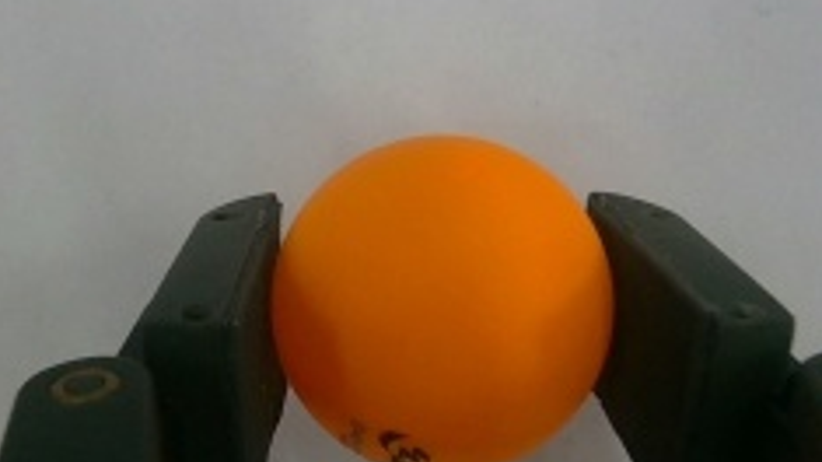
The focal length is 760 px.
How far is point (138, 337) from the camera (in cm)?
7.7
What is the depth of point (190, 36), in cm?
11.9
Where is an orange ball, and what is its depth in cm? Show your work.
Pixel: (438, 278)
Opposite edges: (274, 306), (610, 306)
Apparent span = 610 − 274 = 336 px
Actual span ≈ 4.0 cm
Distance = focal length × actual span ÷ apparent span = 760 × 4.0 ÷ 336 = 9.0 cm
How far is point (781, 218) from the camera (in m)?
0.115
